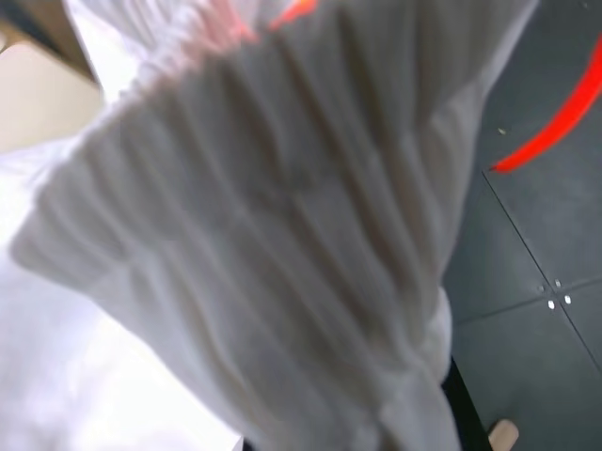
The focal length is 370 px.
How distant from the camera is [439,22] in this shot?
8.2 centimetres

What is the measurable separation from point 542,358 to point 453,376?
39.46 inches

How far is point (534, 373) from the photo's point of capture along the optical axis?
2.795 feet

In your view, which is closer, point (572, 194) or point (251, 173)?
point (251, 173)

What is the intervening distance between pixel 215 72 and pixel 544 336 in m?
1.052

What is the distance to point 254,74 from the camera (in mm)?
83

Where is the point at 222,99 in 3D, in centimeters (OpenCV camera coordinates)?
(-1.7, -2.8, 8.2)

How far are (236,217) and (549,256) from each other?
1.085 meters

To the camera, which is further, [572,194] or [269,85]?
[572,194]

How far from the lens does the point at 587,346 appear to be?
0.844 meters

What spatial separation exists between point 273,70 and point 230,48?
0.011m

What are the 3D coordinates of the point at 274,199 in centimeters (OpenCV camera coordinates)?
(-0.5, -0.6, 8.3)

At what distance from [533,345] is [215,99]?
3.399ft

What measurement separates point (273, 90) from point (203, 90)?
0.016 m

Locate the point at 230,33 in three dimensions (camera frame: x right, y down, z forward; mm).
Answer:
(-18, -52, 100)

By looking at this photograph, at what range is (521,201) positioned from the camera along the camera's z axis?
1.000 metres

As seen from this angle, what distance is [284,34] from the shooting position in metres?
0.083

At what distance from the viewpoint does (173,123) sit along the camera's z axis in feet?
0.267

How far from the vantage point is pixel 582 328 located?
853 mm

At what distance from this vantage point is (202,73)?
82mm

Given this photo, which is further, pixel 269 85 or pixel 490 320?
pixel 490 320
